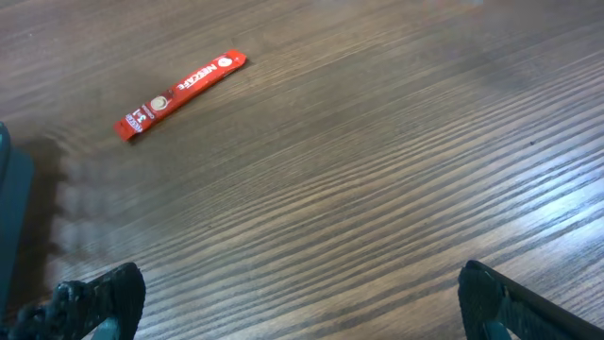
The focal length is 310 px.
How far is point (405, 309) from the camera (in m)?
0.21
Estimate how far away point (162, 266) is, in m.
0.24
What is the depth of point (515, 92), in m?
0.28
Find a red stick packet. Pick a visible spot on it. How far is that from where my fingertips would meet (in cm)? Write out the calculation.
Where the fingertips would meet: at (299, 279), depth ≈ 9.5 cm
Red stick packet: at (156, 109), depth ≈ 31.3 cm
Forward = object depth − fingertip depth = 31.3 − 9.5 = 21.8 cm
Right of the fingertips ≈ -15.0 cm
Down from the fingertips ≈ -9.7 cm
Total distance = √(forward² + right² + down²) = √(21.8² + (-15.0)² + (-9.7)²) = 28.2 cm
